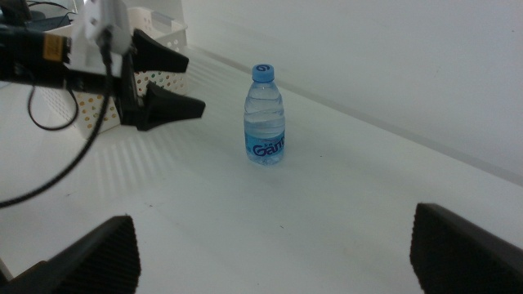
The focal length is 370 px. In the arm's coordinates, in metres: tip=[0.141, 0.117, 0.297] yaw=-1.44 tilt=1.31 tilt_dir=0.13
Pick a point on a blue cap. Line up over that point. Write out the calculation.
Blue cap: pixel (262, 69)
Going straight down, the gripper lands: below the image
Gap right in the image ≈ -0.004 m
Gap up in the image ≈ 0.417 m
Image right, in the arm's axes = (cos(yaw), sin(yaw)) = (cos(-1.44), sin(-1.44)) = (0.130, -0.991)
Image up, in the arm's axes = (-sin(yaw), cos(yaw)) = (0.991, 0.130)
Move = gap right * image right + gap up * image up = -0.004 * (0.130, -0.991) + 0.417 * (0.991, 0.130) = (0.413, 0.058) m
Target = tip + move = (0.141, 0.117) + (0.413, 0.058) = (0.554, 0.175) m
Distance to move = sqrt(0.413^2 + 0.058^2) = 0.417 m
Lined up to begin with (within 0.02 m)? 0.417 >= 0.02, so no
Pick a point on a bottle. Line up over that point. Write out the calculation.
Bottle: pixel (264, 118)
Going straight down, the gripper lands: below the image
Gap right in the image ≈ -0.001 m
Gap up in the image ≈ 0.402 m
Image right, in the arm's axes = (cos(yaw), sin(yaw)) = (cos(-1.44), sin(-1.44)) = (0.130, -0.991)
Image up, in the arm's axes = (-sin(yaw), cos(yaw)) = (0.991, 0.130)
Move = gap right * image right + gap up * image up = -0.001 * (0.130, -0.991) + 0.402 * (0.991, 0.130) = (0.398, 0.053) m
Target = tip + move = (0.141, 0.117) + (0.398, 0.053) = (0.539, 0.170) m
Distance to move = sqrt(0.398^2 + 0.053^2) = 0.402 m
Lined up to begin with (within 0.02 m)? 0.402 >= 0.02, so no
